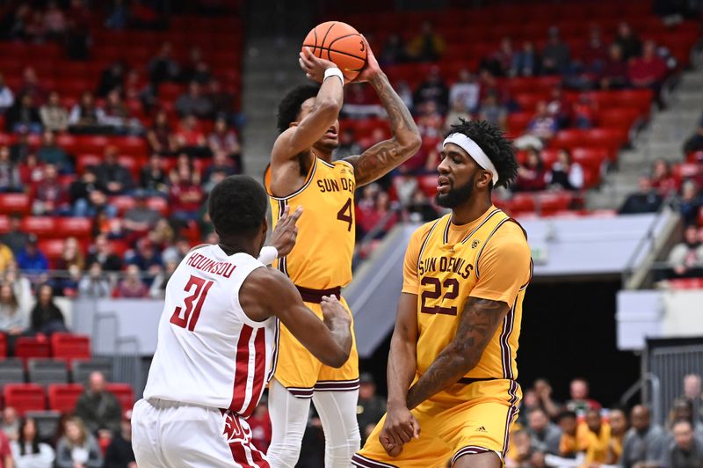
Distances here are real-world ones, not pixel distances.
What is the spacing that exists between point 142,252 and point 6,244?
7.27ft

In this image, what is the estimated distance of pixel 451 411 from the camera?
7559 millimetres

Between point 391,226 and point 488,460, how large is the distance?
15420 mm

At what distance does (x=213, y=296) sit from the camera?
658cm

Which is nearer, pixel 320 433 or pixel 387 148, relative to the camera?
pixel 387 148

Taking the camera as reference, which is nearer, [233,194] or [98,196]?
[233,194]

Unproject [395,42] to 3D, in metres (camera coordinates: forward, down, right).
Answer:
(29.17, -4.23, 0.98)

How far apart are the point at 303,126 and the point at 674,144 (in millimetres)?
17729

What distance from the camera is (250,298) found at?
654cm

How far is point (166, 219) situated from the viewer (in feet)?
73.9

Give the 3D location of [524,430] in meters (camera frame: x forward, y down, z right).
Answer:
(16.00, 2.38, 2.09)

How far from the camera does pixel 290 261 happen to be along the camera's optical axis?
8250 mm

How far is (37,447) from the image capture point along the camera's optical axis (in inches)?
667

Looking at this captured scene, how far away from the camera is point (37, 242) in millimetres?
21656

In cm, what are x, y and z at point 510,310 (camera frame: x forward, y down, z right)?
(761, 44, 92)

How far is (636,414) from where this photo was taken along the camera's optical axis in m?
15.7

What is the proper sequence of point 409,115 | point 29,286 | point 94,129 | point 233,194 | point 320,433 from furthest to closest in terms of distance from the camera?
point 94,129
point 29,286
point 320,433
point 409,115
point 233,194

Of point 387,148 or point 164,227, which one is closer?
point 387,148

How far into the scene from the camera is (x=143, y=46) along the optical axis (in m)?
29.5

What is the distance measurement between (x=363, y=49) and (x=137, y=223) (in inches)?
558

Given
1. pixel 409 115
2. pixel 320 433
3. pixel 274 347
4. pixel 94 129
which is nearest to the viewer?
pixel 274 347

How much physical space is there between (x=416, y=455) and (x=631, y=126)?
61.3 feet

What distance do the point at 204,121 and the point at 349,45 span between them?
19033 mm
